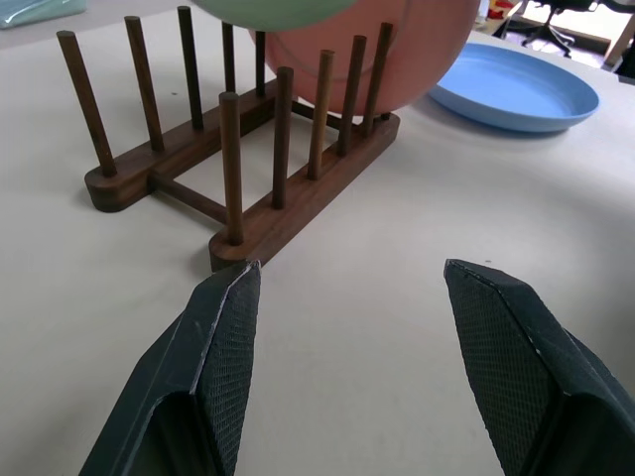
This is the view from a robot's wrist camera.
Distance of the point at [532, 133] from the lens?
around 37.9 centimeters

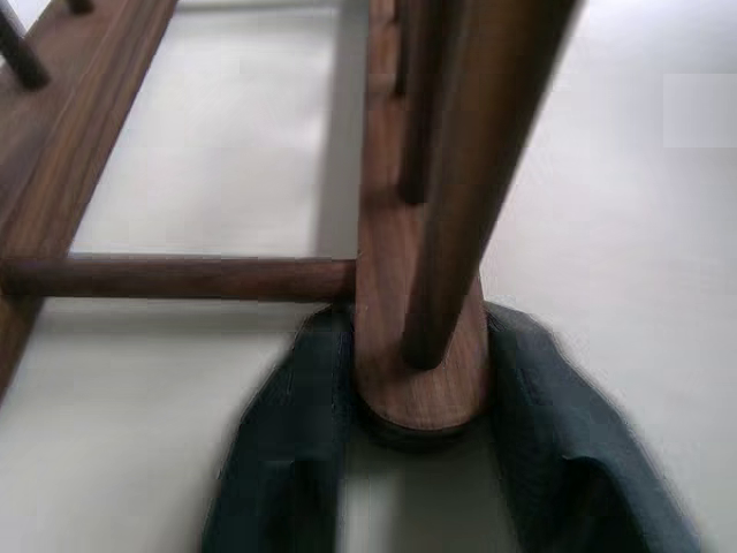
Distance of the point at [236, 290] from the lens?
around 9.8 centimeters

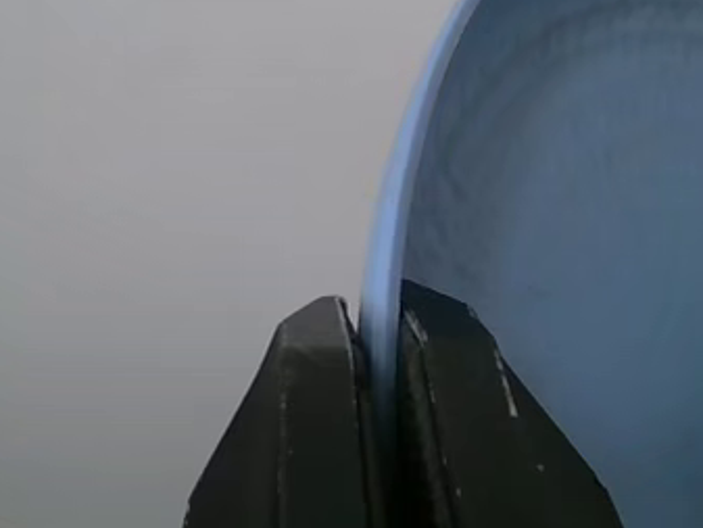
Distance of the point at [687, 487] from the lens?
around 13.4 centimeters

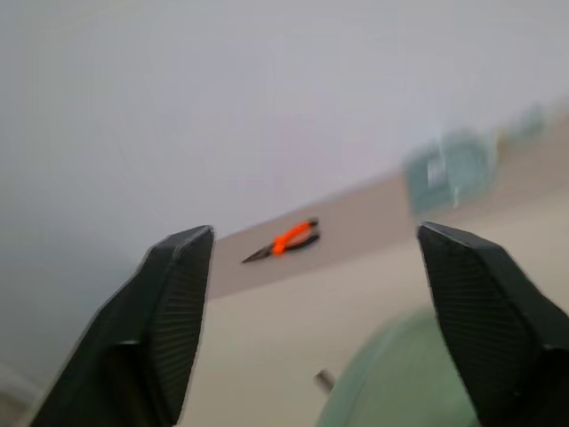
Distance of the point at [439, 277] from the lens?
around 9.1 centimeters

